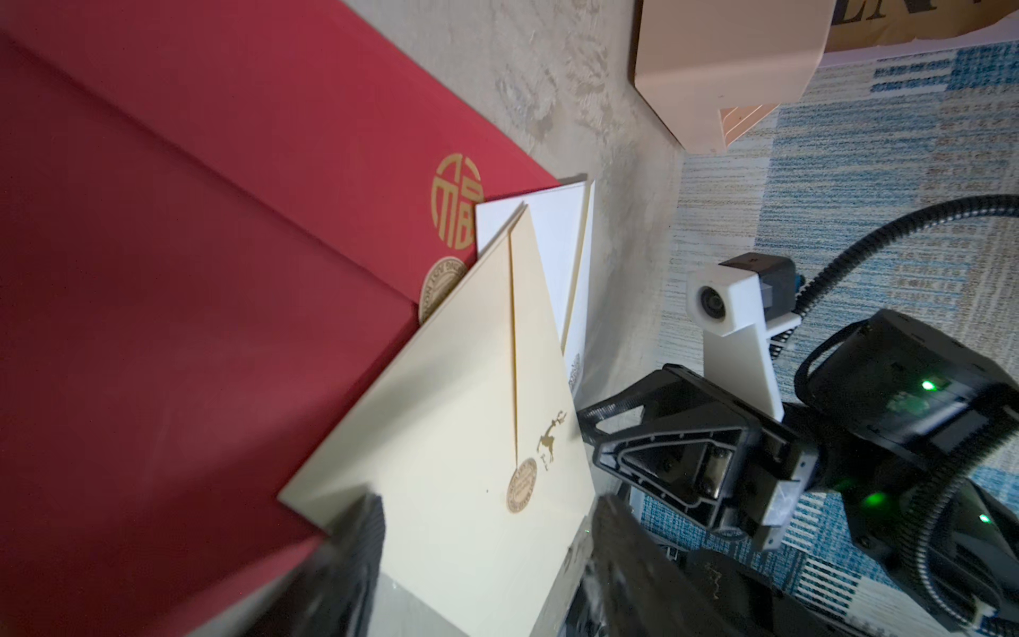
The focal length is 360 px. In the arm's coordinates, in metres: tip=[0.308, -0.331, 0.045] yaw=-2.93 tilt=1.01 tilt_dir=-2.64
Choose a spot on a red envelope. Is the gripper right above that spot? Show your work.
Red envelope: at (245, 178)
Spot straight below the gripper: (420, 473)
Error right in the image ≈ -0.039 m
Error up in the image ≈ 0.077 m
Image right, in the arm's axes = (cos(yaw), sin(yaw)) = (cos(-2.93), sin(-2.93)) = (-0.978, -0.210)
Image up, in the arm's axes = (-sin(yaw), cos(yaw)) = (0.210, -0.978)
Move = error right × image right + error up × image up = -0.039 × (-0.978, -0.210) + 0.077 × (0.210, -0.978) = (0.054, -0.067) m
Target = tip + move = (0.308, -0.331) + (0.054, -0.067) = (0.362, -0.398) m
Length of the move = √(0.054² + (-0.067)²) = 0.086 m
Lined up (within 0.02 m)? 0.086 ≥ 0.02, so no
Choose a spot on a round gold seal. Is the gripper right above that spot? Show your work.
Round gold seal: at (521, 483)
Spot straight below the gripper: (420, 473)
Error right in the image ≈ 0.066 m
Error up in the image ≈ -0.045 m
Image right, in the arm's axes = (cos(yaw), sin(yaw)) = (cos(-2.93), sin(-2.93)) = (-0.978, -0.210)
Image up, in the arm's axes = (-sin(yaw), cos(yaw)) = (0.210, -0.978)
Move = error right × image right + error up × image up = 0.066 × (-0.978, -0.210) + (-0.045) × (0.210, -0.978) = (-0.074, 0.030) m
Target = tip + move = (0.308, -0.331) + (-0.074, 0.030) = (0.234, -0.301) m
Length of the move = √((-0.074)² + 0.030²) = 0.080 m
Lined up (within 0.02 m)? 0.080 ≥ 0.02, so no
